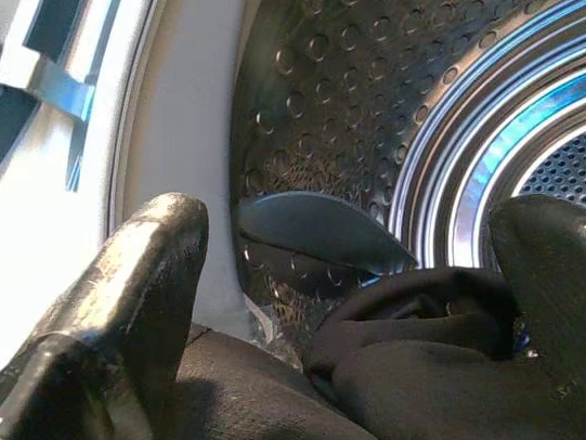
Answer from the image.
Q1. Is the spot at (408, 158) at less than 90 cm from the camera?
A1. yes

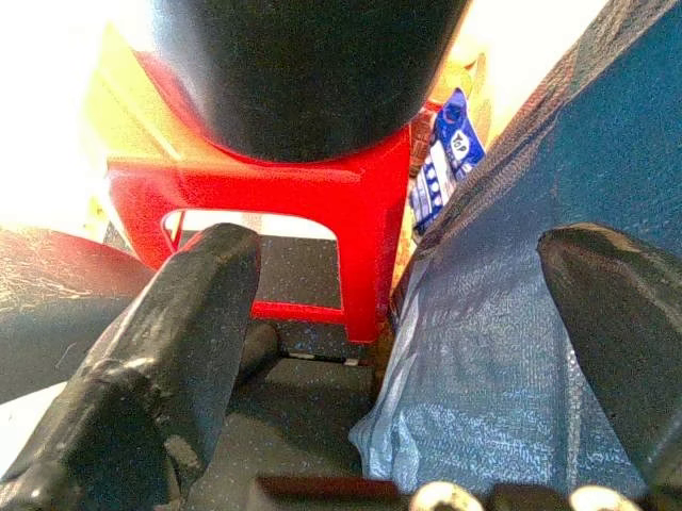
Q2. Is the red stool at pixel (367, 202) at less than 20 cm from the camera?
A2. no

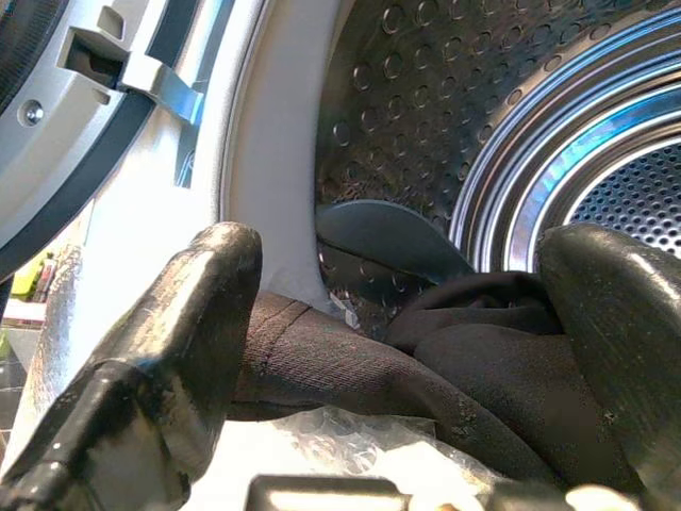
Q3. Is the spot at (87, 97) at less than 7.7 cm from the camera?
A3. no

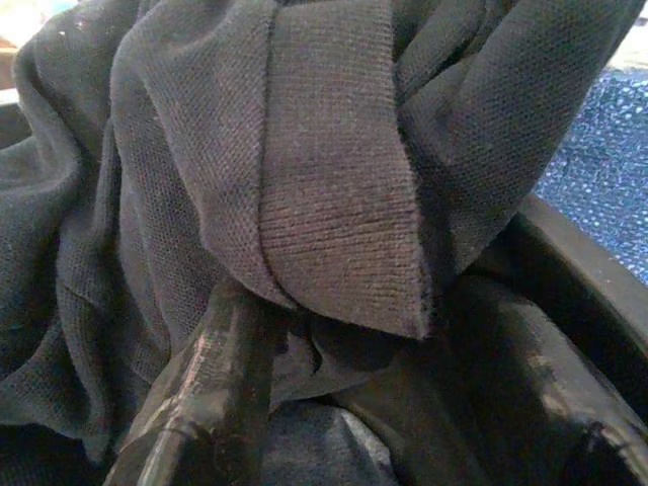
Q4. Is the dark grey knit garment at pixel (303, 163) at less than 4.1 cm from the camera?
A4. no

